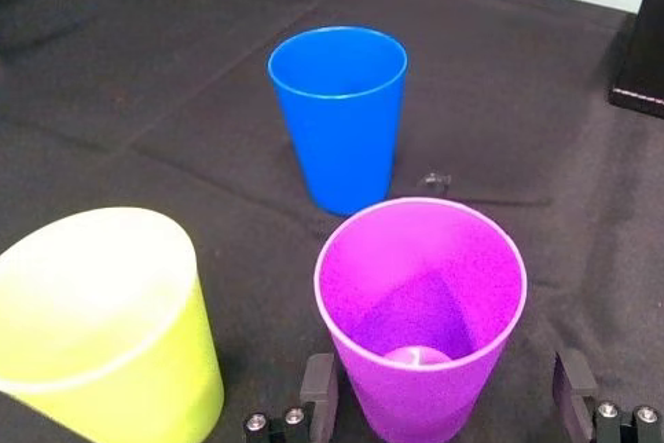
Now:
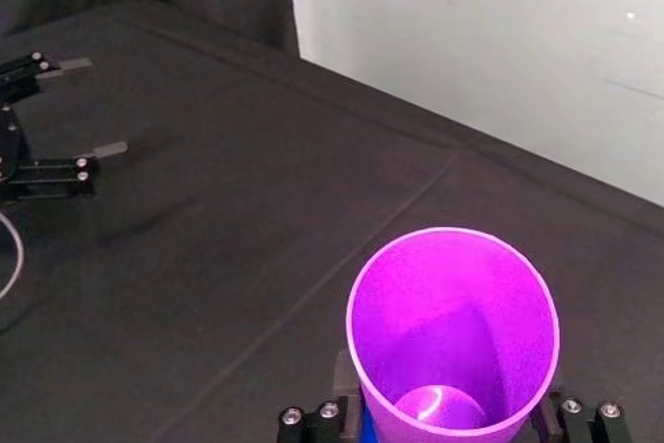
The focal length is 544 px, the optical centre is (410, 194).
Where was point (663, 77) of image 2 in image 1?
out of view
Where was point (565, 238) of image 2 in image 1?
[459, 16]
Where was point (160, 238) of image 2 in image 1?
[64, 46]
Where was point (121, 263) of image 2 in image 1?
[25, 66]
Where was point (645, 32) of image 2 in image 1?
out of view
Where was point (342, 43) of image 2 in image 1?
out of view
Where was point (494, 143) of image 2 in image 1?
out of view
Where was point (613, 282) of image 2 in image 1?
[503, 39]
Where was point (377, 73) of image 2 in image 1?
out of view
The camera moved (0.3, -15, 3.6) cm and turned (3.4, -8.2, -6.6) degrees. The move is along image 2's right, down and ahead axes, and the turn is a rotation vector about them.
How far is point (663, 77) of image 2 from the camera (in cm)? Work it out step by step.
Same point in image 1: out of view, so can't triangulate
Depth ≈ 65.5 cm
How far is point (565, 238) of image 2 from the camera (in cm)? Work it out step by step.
Same point in image 1: (459, 16)
Lens distortion: small
Without the rotation = (459, 16) rotated by (-3.4, 8.2, 6.6) degrees = (556, 58)
Disparity in y = 58 - 238 = -180 px
Pixels from centre = 58 - 194 = -136 px
Depth = (focal length * move down - pixels from centre * move ahead) / disparity = (544 * (-15) - (-136) * 3.6) / (-180) = (-8160 - (-489.6)) / (-180) = -7670.4 / (-180) = 42.6 cm
